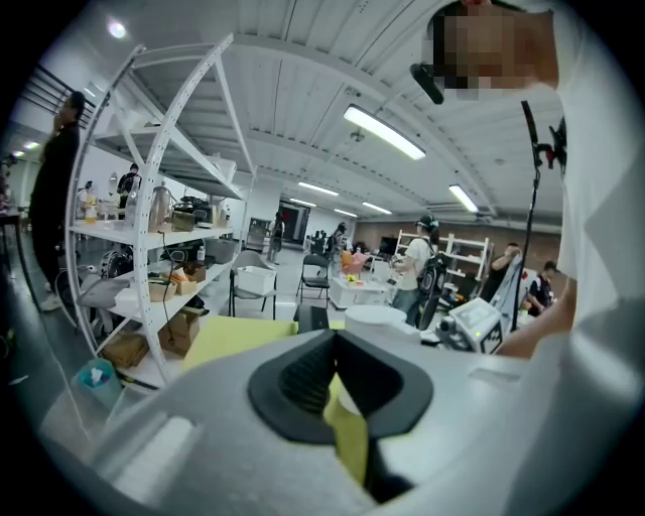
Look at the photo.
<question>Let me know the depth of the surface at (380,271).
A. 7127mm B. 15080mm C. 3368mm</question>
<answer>C</answer>
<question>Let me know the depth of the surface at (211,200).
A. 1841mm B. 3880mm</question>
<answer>A</answer>
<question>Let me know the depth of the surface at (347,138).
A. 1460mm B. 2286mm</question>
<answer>B</answer>
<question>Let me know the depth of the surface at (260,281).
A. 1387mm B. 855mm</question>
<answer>A</answer>
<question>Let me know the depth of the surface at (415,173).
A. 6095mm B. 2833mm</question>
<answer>B</answer>
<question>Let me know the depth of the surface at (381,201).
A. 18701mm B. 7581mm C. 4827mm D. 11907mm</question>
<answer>C</answer>
